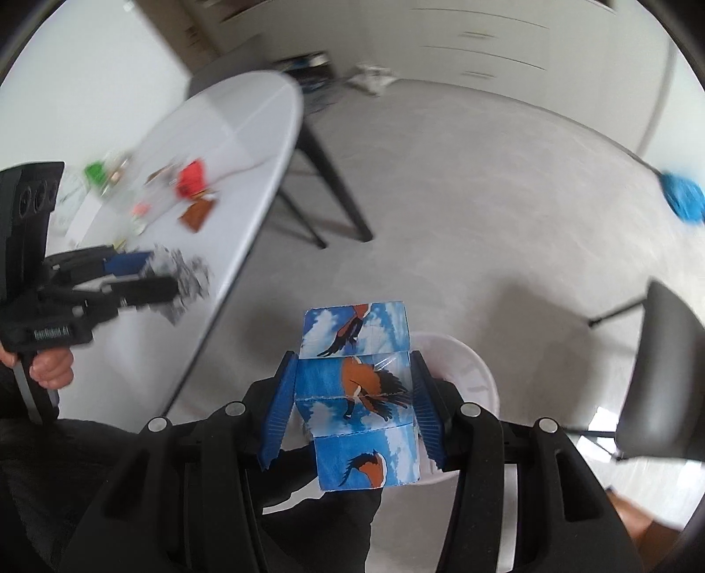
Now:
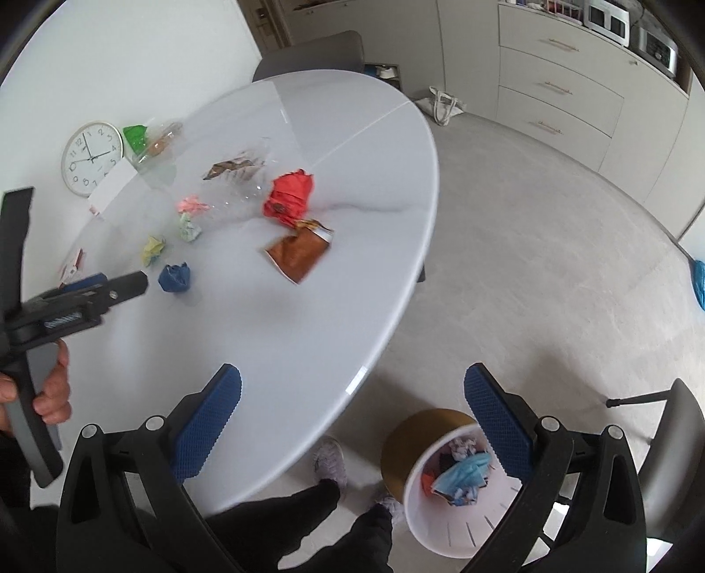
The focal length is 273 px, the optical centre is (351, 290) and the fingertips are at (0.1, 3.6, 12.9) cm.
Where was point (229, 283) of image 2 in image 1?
[161, 250]
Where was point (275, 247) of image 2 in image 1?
[183, 215]
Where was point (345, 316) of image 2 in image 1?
[220, 244]
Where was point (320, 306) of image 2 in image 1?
[207, 243]
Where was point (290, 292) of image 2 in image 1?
[192, 240]
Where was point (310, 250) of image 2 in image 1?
[203, 208]
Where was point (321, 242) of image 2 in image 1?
[208, 201]
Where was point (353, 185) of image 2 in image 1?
[237, 158]
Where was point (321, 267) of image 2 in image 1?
[211, 218]
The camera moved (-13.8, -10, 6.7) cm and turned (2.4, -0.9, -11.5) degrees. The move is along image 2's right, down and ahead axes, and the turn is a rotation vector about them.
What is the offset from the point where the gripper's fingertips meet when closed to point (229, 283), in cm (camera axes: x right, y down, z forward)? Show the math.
Same point in image 1: (161, 250)
Lens distortion: too large to triangulate
Depth by eye ~ 29.5 cm
Right of the camera ~ -14.3 cm
Down from the camera ~ -0.8 cm
From the fingertips = (right, down, depth) - fingertips = (-14.3, -0.8, 29.5) - (0.1, 3.6, 12.9) = (-14.4, -4.4, 16.6) cm
Between the fingers? no
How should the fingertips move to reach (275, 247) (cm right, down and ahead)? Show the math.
Same point in image 1: (183, 215)
Lens distortion: too large to triangulate
Depth by eye ~ 28.4 cm
Right of the camera ~ -8.3 cm
Down from the camera ~ -4.7 cm
From the fingertips = (right, down, depth) - fingertips = (-8.3, -4.7, 28.4) - (0.1, 3.6, 12.9) = (-8.4, -8.3, 15.5) cm
Between the fingers? no
